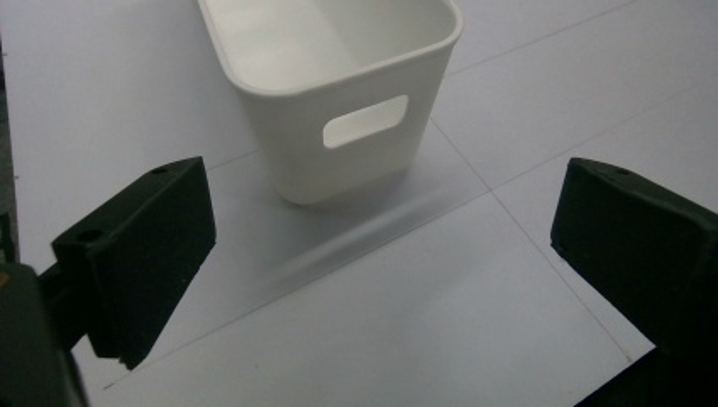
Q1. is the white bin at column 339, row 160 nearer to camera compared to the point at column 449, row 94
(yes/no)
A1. yes

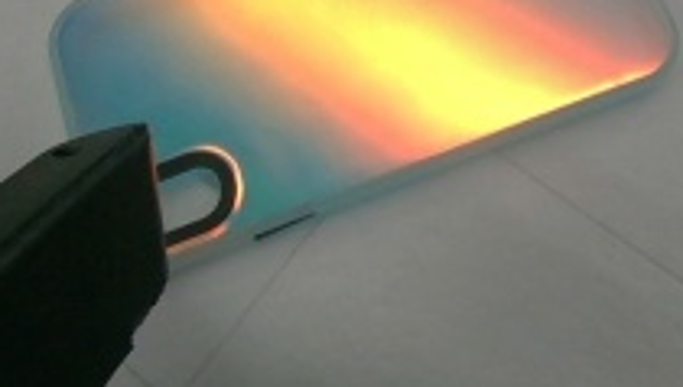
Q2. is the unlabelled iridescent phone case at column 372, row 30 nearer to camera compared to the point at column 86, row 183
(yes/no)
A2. no

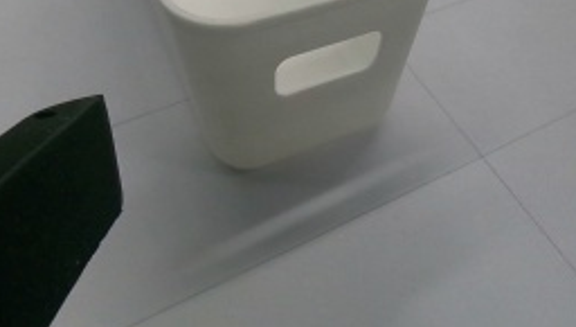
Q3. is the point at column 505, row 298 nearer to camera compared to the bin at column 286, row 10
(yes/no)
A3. no

